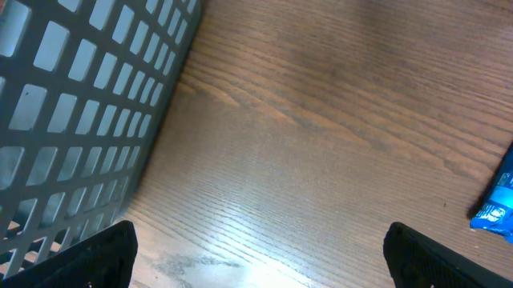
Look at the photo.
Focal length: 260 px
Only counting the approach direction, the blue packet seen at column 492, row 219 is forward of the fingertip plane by 13.5 cm.
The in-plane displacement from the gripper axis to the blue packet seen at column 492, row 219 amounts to 24.2 cm right and 11.4 cm down.
